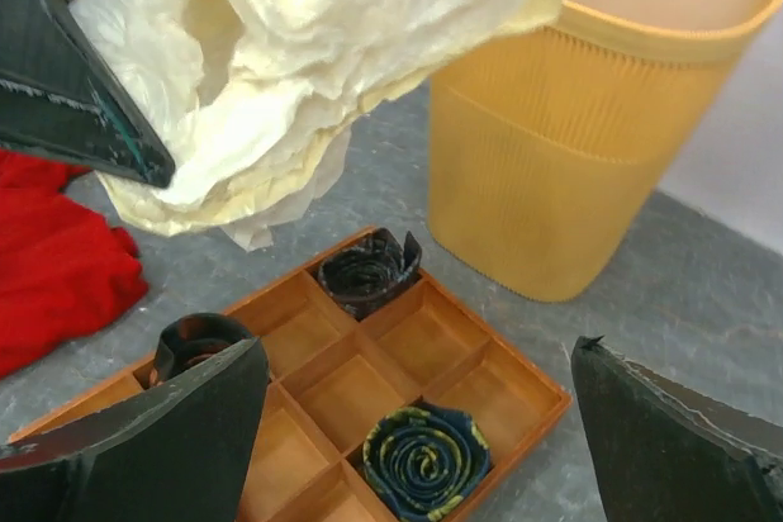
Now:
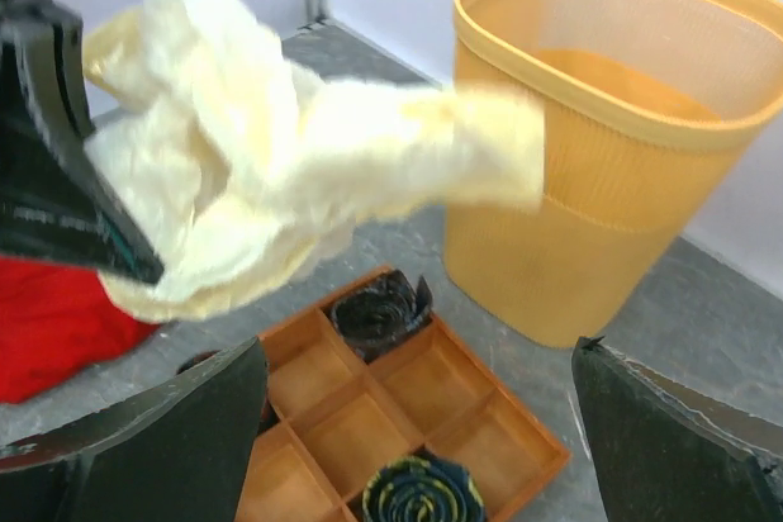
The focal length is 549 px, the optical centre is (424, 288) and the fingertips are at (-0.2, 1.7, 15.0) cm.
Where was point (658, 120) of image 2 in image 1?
[644, 32]
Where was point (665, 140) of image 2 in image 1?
[652, 53]
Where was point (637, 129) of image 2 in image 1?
[623, 44]
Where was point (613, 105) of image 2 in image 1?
[594, 19]
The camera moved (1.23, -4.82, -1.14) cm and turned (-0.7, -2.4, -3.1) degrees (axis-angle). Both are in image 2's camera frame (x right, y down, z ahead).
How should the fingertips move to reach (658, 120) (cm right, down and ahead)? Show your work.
In image 1: (644, 32)
Lens distortion: small
Without the rotation = (644, 32) rotated by (0.7, 2.4, 3.1) degrees = (687, 32)
Parallax in y = 32 - 120 = -88 px
Pixels from centre = 32 - 288 = -256 px
Depth = (focal length * move down - pixels from centre * move ahead) / parallax = (549 * (-4.82) - (-256) * (-1.14)) / (-88) = (-2646.18 - 291.84) / (-88) = -2938.02 / (-88) = 33.4 cm
Right of the camera = (x - centre x) * depth / focal length = (658 - 424) * 33.4 / 549 = 14.2 cm
Down from the camera = (y - centre y) * depth / focal length = (120 - 288) * 33.4 / 549 = -10.2 cm
From the fingertips = (right, down, depth) - fingertips = (14.2, -10.2, 33.4) - (-0.2, 1.7, 15.0) = (14.4, -11.9, 18.4) cm
Is that point where the fingertips would close? no
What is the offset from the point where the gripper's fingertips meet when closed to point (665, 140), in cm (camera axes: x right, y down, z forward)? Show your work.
In image 1: (652, 53)
Lens distortion: small
Without the rotation = (652, 53) rotated by (0.7, 2.4, 3.1) degrees = (694, 54)
Parallax in y = 54 - 140 = -86 px
Pixels from centre = 54 - 288 = -234 px
Depth = (focal length * move down - pixels from centre * move ahead) / parallax = (549 * (-4.82) - (-234) * (-1.14)) / (-86) = (-2646.18 - 266.76) / (-86) = -2912.94 / (-86) = 33.9 cm
Right of the camera ~ 15.1 cm
Down from the camera ~ -9.2 cm
From the fingertips = (right, down, depth) - fingertips = (15.1, -9.2, 33.9) - (-0.2, 1.7, 15.0) = (15.3, -10.9, 18.9) cm
Is that point where the fingertips would close? no
